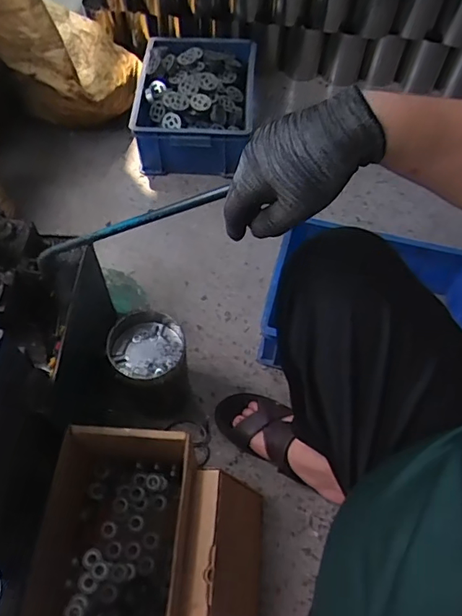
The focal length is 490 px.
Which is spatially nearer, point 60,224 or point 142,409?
point 142,409

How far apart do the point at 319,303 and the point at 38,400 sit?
56.6cm

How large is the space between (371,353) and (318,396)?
0.260ft

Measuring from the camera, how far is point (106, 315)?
1005 mm

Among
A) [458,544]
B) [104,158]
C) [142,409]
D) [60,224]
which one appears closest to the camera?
[458,544]

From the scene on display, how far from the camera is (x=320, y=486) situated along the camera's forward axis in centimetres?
83.4

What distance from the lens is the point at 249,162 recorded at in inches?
16.42

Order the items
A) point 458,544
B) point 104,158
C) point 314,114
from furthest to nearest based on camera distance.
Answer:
point 104,158, point 314,114, point 458,544

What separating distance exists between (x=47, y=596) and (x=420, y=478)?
0.65 metres

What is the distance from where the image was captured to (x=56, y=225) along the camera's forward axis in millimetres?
1237

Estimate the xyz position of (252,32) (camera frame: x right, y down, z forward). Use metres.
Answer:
(0.065, -0.831, 1.468)

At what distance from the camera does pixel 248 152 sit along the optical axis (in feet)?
1.38

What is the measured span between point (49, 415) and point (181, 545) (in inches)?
13.76

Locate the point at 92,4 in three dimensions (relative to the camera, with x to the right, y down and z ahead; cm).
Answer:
(-43.0, -94.2, 151.1)

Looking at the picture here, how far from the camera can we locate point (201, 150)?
4.167 feet

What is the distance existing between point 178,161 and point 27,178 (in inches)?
15.73

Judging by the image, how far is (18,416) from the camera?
33.13 inches

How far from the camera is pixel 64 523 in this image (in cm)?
81.2

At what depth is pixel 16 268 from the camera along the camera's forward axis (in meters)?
0.70

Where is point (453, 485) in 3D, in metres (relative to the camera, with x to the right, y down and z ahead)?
(0.168, 0.135, 0.369)

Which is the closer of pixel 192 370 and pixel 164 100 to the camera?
pixel 192 370

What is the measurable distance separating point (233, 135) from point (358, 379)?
0.86 metres

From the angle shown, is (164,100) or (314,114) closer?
(314,114)
